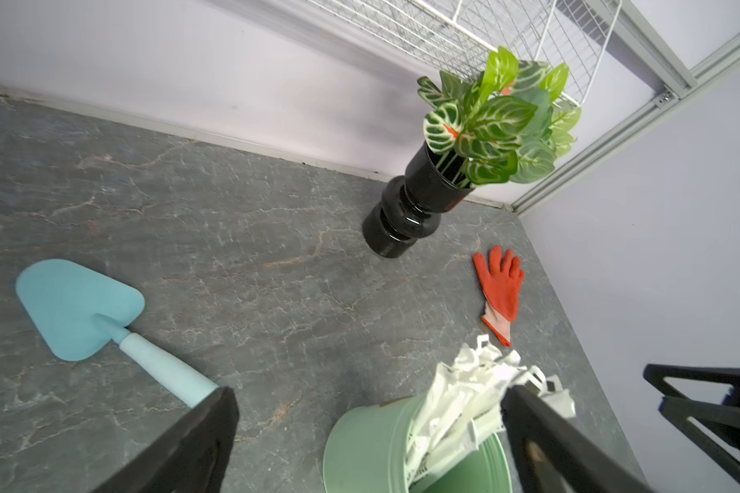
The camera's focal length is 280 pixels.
<question>Does reaching the mint-green cup at (365, 448) with the camera take a longer move than reaching the black vase at (420, 195)? Format: JSON</question>
<answer>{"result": "no"}</answer>
<question>To check whether a tray fits between them, you run a ruler from the mint-green cup at (365, 448) toward the teal trowel at (81, 307). Which way in the picture does it point, left or right? Format: JSON</question>
<answer>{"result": "left"}</answer>
<question>If something is placed just right of the teal trowel at (81, 307) in the picture, is it on the side of the teal trowel at (81, 307) that faces the black vase at (420, 195)? Format: JSON</question>
<answer>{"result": "yes"}</answer>
<question>In a 180-degree rotated copy of this photo, is the gripper to the right of the black vase at (420, 195)? Format: JSON</question>
<answer>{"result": "yes"}</answer>
<question>When painting this scene from back to front, would the black vase at (420, 195) be painted before the mint-green cup at (365, 448)? Format: JSON</question>
<answer>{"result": "yes"}</answer>
<question>Compared with the teal trowel at (81, 307), does the mint-green cup at (365, 448) have more room between it and the photo's top edge? Format: JSON</question>
<answer>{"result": "yes"}</answer>
